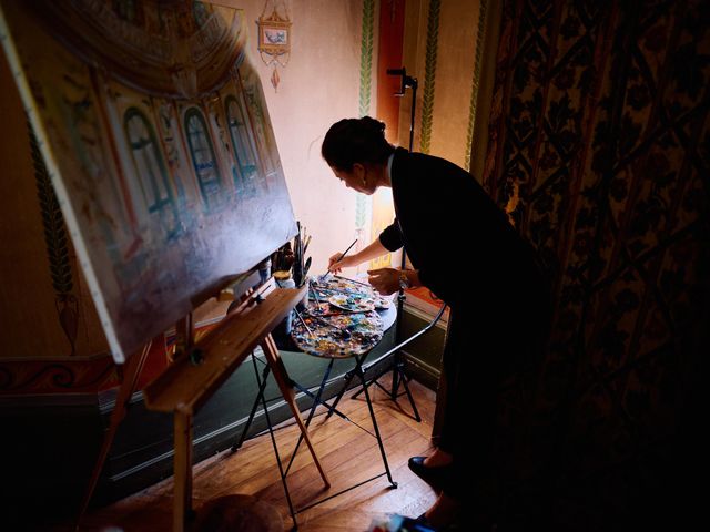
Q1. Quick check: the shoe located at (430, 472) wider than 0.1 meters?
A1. No

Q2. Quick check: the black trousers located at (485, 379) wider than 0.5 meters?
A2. No

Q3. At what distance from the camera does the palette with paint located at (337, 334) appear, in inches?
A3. 87.4 inches

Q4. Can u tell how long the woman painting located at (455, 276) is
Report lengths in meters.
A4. 1.450 meters

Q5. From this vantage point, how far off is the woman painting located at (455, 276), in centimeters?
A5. 201.4 centimeters

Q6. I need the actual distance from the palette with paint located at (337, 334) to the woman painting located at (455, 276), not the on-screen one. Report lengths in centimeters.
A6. 52.6 centimeters

